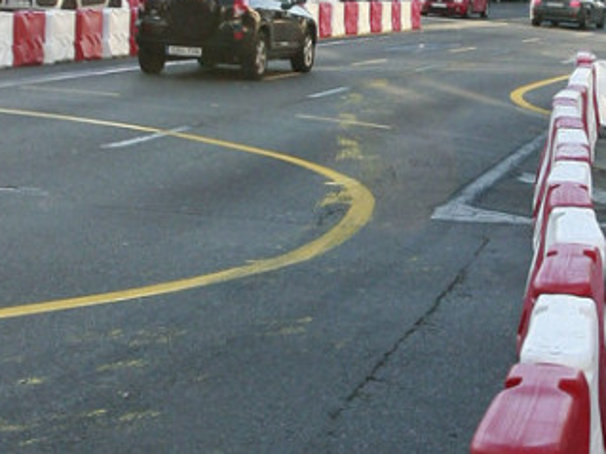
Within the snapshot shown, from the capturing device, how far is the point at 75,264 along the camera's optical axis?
36.7 feet

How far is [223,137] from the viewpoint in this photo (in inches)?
733

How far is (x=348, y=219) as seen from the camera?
44.3 ft

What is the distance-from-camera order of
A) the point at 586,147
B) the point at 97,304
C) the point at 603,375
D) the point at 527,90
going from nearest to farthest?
the point at 603,375, the point at 97,304, the point at 586,147, the point at 527,90

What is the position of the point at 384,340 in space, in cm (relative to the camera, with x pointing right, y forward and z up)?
(41, 923, -58)

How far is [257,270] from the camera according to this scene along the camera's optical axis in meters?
11.1

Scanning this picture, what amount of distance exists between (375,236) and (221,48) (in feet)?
46.2

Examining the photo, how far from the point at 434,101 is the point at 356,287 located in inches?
573

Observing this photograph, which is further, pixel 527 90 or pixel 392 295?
pixel 527 90

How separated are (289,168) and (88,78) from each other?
1024 cm

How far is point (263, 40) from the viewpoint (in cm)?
2687

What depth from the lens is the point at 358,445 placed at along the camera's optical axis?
7.26 m

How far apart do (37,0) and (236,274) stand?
32541 millimetres

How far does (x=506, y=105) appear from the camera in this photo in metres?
25.1

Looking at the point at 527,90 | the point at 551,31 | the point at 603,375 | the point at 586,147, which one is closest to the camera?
the point at 603,375

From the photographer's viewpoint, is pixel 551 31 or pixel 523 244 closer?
pixel 523 244

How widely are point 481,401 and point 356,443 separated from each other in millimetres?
914

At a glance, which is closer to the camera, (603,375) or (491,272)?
(603,375)

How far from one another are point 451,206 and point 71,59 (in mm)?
17275

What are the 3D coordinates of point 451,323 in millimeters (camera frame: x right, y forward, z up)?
(786, 9698, -515)

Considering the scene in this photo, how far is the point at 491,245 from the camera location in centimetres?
1251

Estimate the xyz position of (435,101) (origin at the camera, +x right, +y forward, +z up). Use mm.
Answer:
(1820, 25065, 1721)

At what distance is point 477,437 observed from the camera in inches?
177
